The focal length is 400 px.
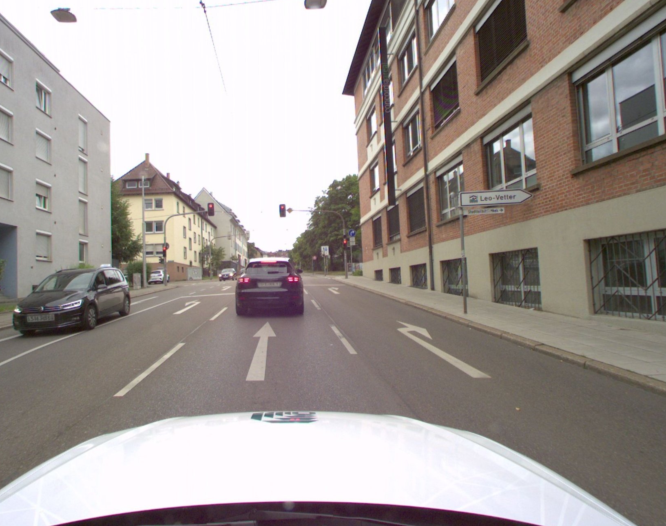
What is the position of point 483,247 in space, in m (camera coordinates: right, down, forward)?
(4.69, -0.49, 13.46)

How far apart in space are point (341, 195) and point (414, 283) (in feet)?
114

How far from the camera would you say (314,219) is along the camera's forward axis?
216 ft

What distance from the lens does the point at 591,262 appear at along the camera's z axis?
929cm

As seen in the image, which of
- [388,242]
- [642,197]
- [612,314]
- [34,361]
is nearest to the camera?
[34,361]

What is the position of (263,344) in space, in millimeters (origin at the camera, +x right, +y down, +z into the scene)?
(-1359, 1528, 7372)

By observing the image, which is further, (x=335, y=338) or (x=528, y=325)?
(x=528, y=325)

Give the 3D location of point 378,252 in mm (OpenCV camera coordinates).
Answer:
(2851, -707, 27259)

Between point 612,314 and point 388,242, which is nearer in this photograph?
point 612,314

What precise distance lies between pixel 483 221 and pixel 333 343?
827 centimetres

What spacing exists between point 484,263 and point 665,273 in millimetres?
5914

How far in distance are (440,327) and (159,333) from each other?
642 centimetres

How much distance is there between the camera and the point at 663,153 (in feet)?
24.8

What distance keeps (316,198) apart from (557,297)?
49.2 m

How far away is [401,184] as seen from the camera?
21.9 meters

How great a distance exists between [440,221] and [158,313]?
11737 mm

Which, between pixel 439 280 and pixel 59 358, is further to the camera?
pixel 439 280

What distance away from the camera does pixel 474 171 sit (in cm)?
1397

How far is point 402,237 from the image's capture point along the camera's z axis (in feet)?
72.4

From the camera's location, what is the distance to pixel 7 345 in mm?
7699

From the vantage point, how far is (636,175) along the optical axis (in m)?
8.05

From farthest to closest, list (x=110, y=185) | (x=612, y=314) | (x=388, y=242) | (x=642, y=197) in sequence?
(x=110, y=185) > (x=388, y=242) > (x=612, y=314) > (x=642, y=197)

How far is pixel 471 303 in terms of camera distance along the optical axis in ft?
41.2
